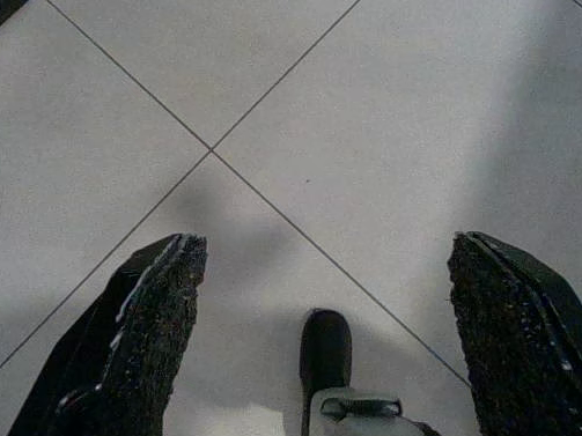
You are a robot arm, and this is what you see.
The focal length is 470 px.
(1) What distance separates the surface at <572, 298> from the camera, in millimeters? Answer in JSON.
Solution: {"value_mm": 80}
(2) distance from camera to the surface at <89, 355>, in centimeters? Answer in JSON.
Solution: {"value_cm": 7.0}
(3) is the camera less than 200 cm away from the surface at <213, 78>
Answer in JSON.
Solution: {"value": true}
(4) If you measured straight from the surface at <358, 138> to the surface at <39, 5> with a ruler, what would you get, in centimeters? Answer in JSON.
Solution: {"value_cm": 56.7}
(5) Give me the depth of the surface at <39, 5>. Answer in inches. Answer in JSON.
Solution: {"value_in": 29.6}
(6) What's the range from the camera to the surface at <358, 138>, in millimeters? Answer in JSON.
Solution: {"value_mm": 703}
